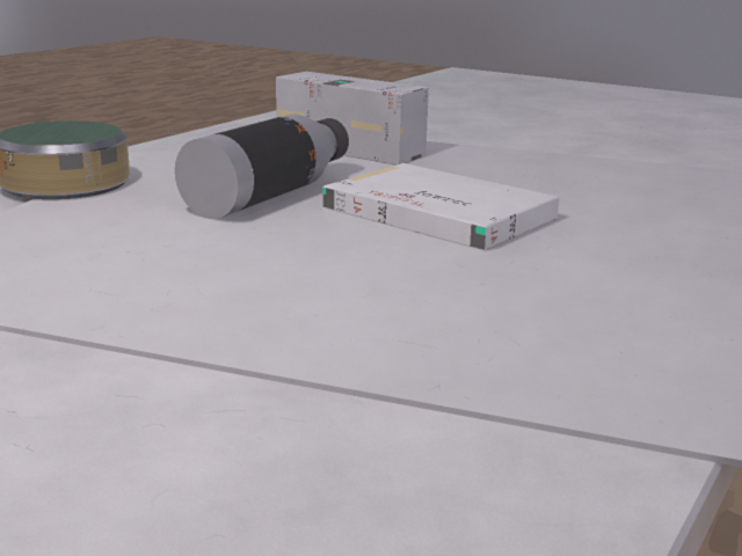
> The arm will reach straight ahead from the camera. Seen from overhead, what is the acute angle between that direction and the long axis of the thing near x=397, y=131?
56°
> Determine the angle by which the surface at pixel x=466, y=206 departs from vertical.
90°
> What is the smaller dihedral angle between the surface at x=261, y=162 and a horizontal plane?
70°
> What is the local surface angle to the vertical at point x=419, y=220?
0°
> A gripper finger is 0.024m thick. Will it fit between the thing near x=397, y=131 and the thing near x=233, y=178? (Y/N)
Y
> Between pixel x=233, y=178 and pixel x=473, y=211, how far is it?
0.140m
